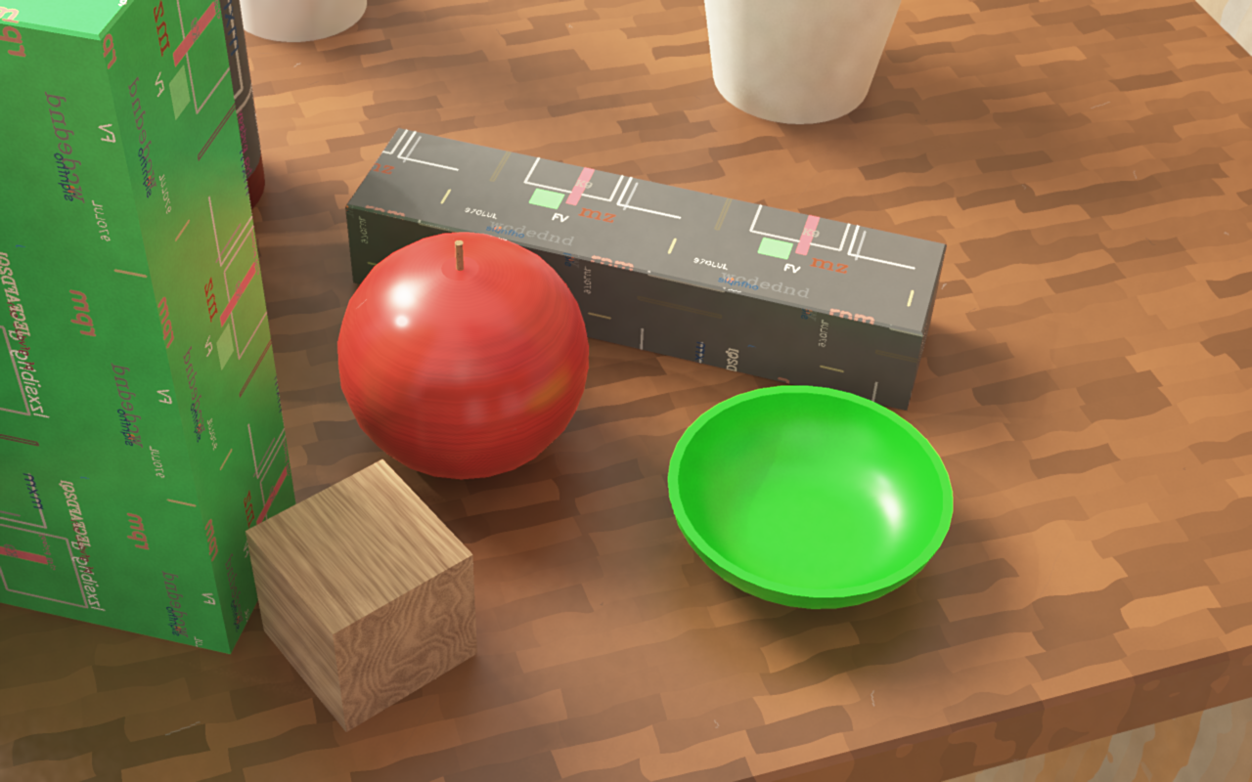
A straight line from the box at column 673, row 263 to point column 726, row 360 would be 0.040 meters long.
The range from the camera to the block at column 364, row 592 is 0.475 meters.
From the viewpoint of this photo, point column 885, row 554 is 0.544 meters away.
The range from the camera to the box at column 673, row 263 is 0.593 meters.
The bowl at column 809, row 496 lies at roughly 0.563 meters from the camera.
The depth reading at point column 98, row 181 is 0.392 meters.
